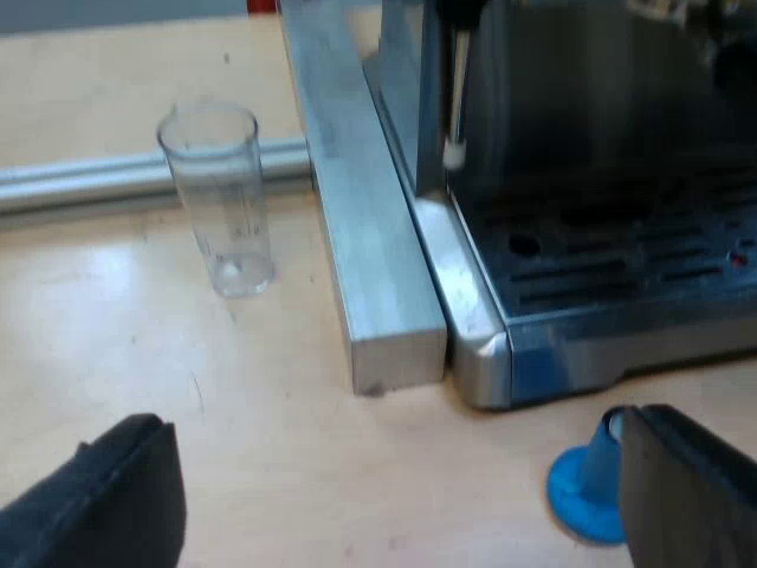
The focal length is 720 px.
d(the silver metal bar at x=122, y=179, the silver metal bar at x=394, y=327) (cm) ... 23.4
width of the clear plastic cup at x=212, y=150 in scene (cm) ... 4.4
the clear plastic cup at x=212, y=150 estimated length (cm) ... 11.7
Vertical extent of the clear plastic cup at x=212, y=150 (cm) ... 11.3
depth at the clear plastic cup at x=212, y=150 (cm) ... 41.1
